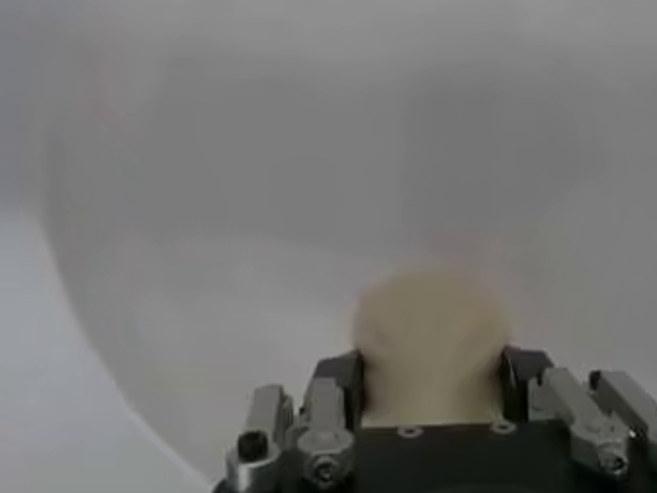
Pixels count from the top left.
- does the plate seen at <358, 102> sit further than 50 centimetres away from the lens
- No
- How far does pixel <323, 59> lie from the point of view of this shot? Roughly is fine. Write numbers in words.
- Twenty-eight centimetres
- So how far away from us is pixel <169, 339> in this picture? Roughly is fine. Write numbers in words.
- Twenty-eight centimetres
- What's the range from the camera to pixel <192, 28>? Roughly is fine. Write numbers in words.
- Twenty-seven centimetres
- Please compute the straight-line distance between the plate seen at <358, 102> and pixel <311, 173>. Roughly is fine. Write numbers in words.
- Four centimetres
- Pixel <298, 165> is less than 20 centimetres from camera, true?
- No
- How far away does pixel <311, 173> sit from the point where this was shot? Roughly is fine. Write numbers in words.
- Twenty-eight centimetres
